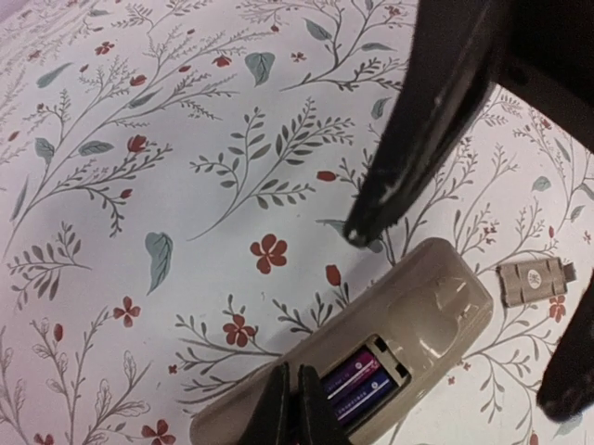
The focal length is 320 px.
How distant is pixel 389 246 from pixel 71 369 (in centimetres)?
15.7

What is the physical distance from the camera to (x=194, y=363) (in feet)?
0.375

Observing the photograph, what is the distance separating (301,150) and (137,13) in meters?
0.198

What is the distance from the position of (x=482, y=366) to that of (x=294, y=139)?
0.148 meters

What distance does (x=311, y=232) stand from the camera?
0.142 m

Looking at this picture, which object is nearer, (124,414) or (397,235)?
(124,414)

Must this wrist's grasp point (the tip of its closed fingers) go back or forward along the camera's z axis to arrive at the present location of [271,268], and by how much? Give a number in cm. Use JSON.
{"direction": "forward", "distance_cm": 4.0}

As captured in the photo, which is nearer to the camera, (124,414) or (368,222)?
(368,222)

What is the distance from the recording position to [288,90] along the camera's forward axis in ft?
0.576

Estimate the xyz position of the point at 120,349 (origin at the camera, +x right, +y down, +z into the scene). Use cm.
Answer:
(-7.4, 5.5, 11.3)

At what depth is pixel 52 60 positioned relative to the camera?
0.589ft

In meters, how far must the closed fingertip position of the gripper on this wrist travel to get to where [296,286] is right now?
0.044

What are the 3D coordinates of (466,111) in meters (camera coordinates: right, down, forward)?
(0.047, -0.029, 0.074)

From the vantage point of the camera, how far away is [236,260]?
0.437 feet

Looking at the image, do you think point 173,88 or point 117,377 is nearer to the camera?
point 117,377

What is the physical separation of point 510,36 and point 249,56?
160 mm

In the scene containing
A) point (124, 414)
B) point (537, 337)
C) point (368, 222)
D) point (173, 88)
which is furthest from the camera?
point (173, 88)

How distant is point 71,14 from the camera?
208 millimetres

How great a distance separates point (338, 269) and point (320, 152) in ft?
0.200

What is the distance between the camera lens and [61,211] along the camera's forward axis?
133 mm

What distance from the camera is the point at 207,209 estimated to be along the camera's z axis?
14.2 centimetres

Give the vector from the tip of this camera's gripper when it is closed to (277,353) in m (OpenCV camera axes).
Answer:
(-0.007, 0.003, 0.026)

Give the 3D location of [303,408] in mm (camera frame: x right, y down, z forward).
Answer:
(2, 47, 69)

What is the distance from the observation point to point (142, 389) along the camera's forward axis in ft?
0.352

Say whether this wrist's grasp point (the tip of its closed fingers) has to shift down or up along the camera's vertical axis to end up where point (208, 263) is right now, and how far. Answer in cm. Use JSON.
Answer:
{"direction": "up", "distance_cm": 3.2}

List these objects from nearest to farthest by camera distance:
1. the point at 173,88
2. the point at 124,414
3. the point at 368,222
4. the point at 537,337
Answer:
the point at 368,222
the point at 124,414
the point at 537,337
the point at 173,88

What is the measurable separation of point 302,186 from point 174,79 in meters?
0.108
